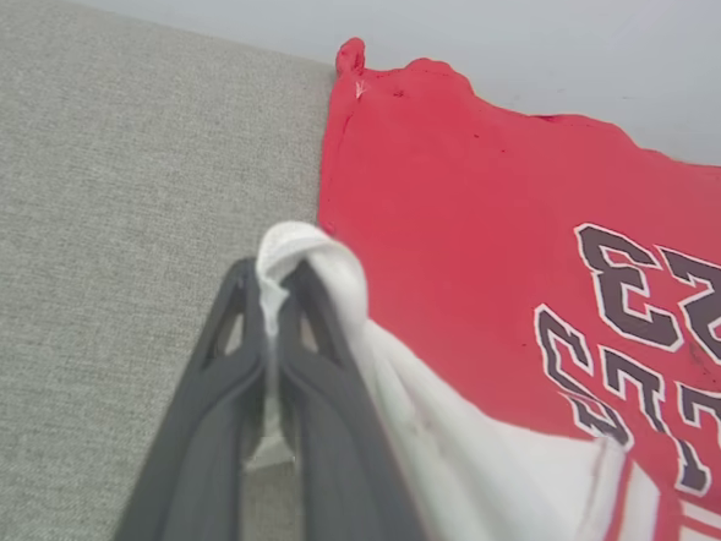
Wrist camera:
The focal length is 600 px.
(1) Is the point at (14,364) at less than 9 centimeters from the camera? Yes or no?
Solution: no
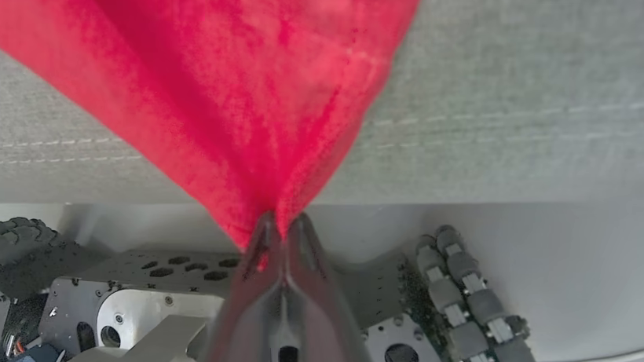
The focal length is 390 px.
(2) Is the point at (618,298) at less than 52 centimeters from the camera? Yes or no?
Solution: yes
